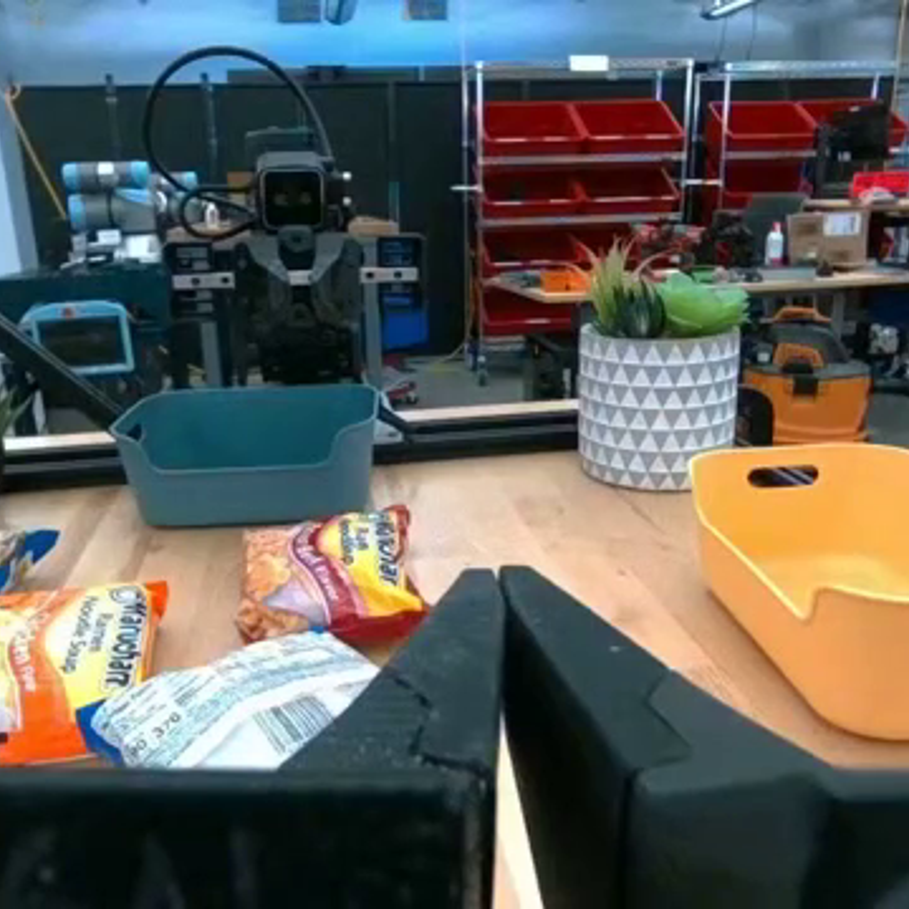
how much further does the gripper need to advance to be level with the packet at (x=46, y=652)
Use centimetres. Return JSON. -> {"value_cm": 24}
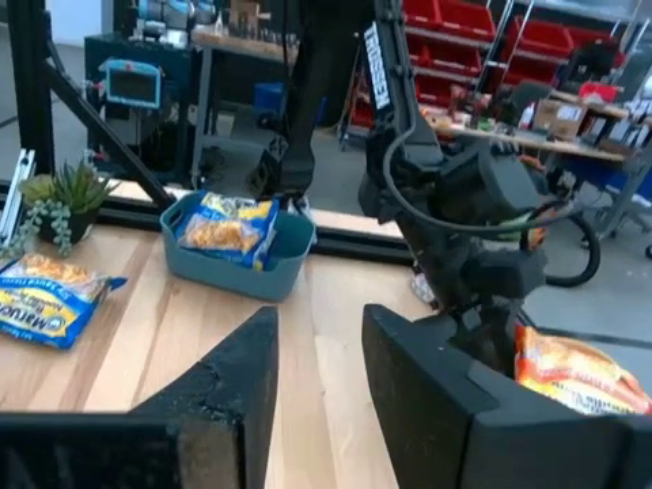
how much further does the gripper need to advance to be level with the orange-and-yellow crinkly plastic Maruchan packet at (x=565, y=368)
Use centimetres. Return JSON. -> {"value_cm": 25}
